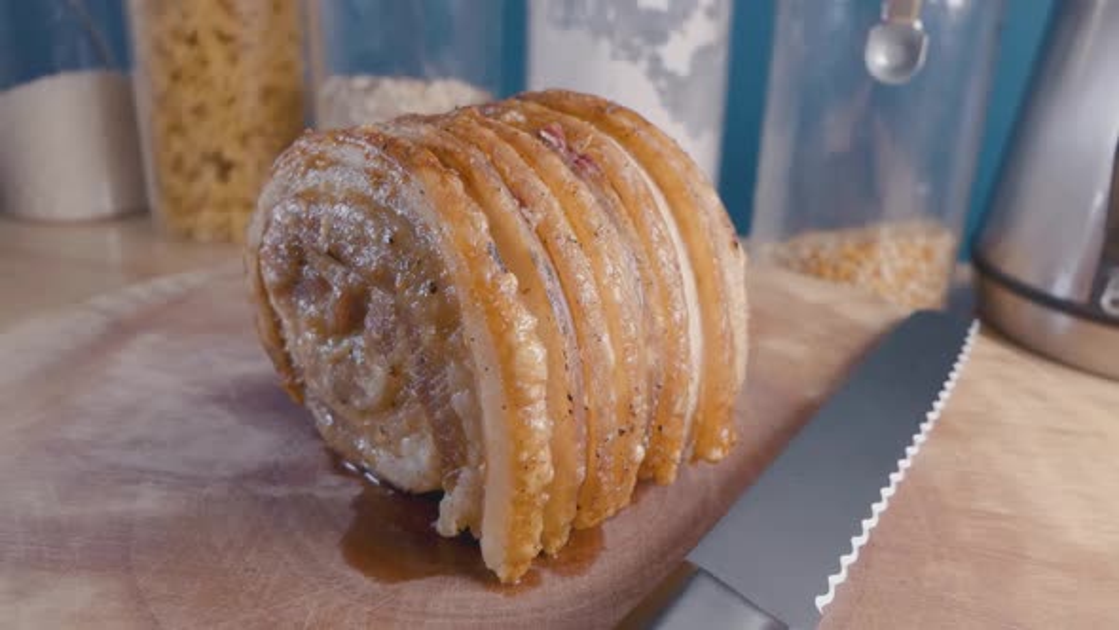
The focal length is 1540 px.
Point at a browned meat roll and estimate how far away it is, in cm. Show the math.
Pixel: (505, 312)
Opposite edges: (251, 224), (740, 388)
Size in the image = √((740 − 251)² + (388 − 224)²) = 516 px
Real size ≈ 16.0 cm
Distance from the camera = focal length × real size / size in the image = 1540 × 16.0 / 516 = 47.8 cm
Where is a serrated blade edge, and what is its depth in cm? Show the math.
Pixel: (899, 469)
Opposite edges: (820, 610), (979, 325)
Size in the image = √((979 − 820)² + (610 − 325)²) = 326 px
Real size ≈ 10.5 cm
Distance from the camera = focal length × real size / size in the image = 1540 × 10.5 / 326 = 49.6 cm
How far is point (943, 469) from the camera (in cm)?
53.2
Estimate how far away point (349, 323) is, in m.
0.496
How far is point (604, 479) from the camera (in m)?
0.474
